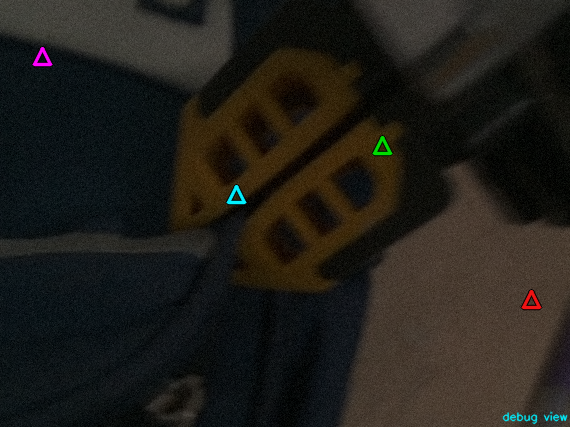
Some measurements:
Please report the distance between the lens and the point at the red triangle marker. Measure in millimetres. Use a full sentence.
The point at the red triangle marker has a depth from the camera of 332 millimetres.
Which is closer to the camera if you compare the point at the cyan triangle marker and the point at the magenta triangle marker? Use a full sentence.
Comparing the point at the cyan triangle marker with the point at the magenta triangle marker, the nearer to the camera is the point at the cyan triangle marker.
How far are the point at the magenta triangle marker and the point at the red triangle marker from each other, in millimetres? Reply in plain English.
Straight-line distance, the point at the magenta triangle marker to the point at the red triangle marker: 278 millimetres.
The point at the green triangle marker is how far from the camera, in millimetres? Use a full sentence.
The z-distance from the camera to the point at the green triangle marker is 126 millimetres.
